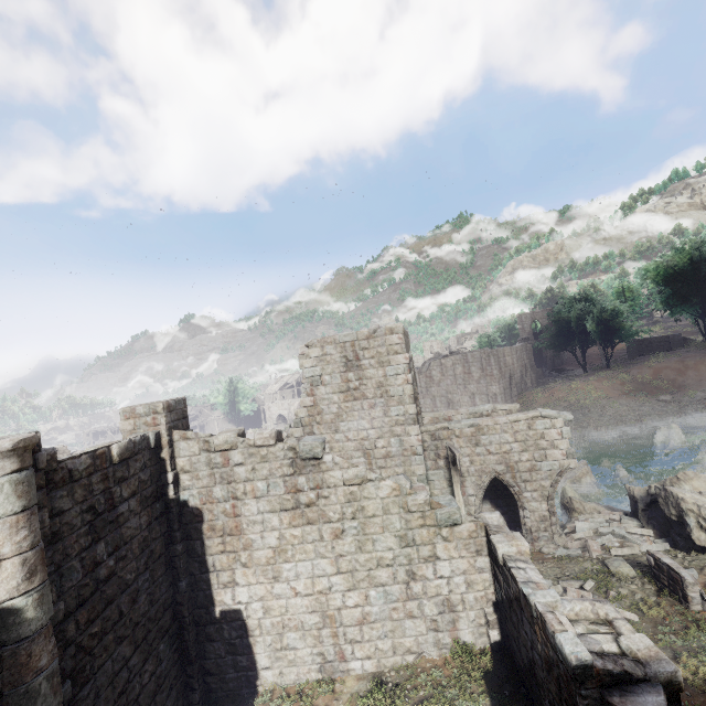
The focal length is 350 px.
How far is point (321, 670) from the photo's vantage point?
9.84 metres

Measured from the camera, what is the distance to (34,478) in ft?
19.5

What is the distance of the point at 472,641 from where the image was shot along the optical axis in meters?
9.71

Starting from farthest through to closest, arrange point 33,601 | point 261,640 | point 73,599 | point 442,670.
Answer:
point 261,640 > point 442,670 > point 73,599 > point 33,601

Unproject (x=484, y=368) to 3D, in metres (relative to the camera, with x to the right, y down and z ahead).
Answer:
(14.82, 1.80, 39.69)

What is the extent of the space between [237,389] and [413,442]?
229ft

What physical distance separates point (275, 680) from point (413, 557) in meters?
5.19

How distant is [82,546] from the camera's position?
7199 millimetres

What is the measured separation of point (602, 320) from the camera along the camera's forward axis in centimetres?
4516

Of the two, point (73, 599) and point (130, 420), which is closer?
point (73, 599)

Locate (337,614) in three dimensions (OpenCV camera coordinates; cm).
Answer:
(-45, 729, 983)

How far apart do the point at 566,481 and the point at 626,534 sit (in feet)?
36.2

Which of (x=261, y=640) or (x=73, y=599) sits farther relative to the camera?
(x=261, y=640)

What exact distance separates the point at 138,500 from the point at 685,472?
2256 centimetres

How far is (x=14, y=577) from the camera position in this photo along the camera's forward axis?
17.7 feet

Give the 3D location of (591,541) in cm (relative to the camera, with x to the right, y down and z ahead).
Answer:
(895, 705, 1323)

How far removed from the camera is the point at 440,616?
32.0 ft

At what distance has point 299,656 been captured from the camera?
988cm

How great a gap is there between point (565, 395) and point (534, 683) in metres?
38.6

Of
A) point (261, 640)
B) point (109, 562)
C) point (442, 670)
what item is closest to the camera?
point (109, 562)

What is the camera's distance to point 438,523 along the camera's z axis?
9.79m

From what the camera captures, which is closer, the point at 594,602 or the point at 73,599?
the point at 594,602

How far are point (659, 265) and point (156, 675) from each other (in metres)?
50.6
